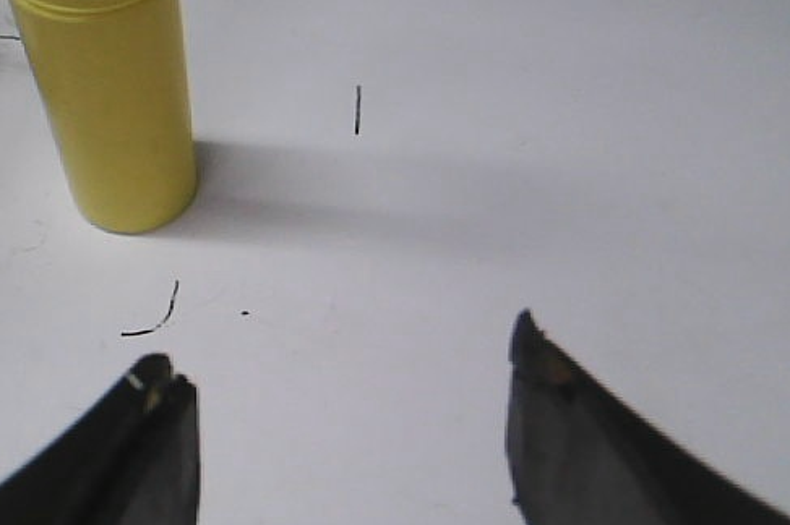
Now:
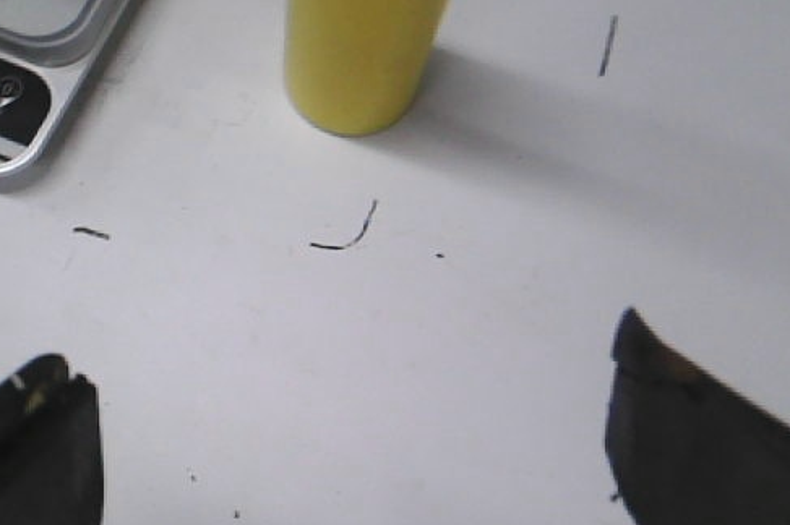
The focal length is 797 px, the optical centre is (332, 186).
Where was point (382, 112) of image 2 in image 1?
[165, 201]
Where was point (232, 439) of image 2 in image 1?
out of view
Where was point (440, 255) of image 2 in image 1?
[245, 312]
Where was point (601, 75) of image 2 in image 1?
[356, 133]
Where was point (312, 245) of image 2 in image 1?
[123, 335]
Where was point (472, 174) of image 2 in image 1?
[262, 238]
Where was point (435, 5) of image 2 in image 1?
[165, 88]
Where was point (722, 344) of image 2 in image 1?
[509, 325]
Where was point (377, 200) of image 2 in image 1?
[178, 280]
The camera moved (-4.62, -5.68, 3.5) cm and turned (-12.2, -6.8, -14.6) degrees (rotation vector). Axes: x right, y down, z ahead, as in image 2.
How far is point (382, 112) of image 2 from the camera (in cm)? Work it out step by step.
Match in image 1: (165, 201)
Lens distortion: small
Corrected for the turn = (165, 201) rotated by (12.2, 6.8, 14.6) degrees = (282, 1)
Shift in y = 1 − 112 = -111 px
Pixels from centre = 1 − 186 = -185 px
Depth = (focal length × move down − pixels from centre × move ahead) / shift = (797 × (-5.68) − (-185) × 3.5) / (-111) = (-4526.96 − (-647.5)) / (-111) = -3879.46 / (-111) = 35.0 cm
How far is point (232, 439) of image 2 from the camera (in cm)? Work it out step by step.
Match in image 1: out of view, so can't triangulate
Depth by eye ≈ 31.0 cm
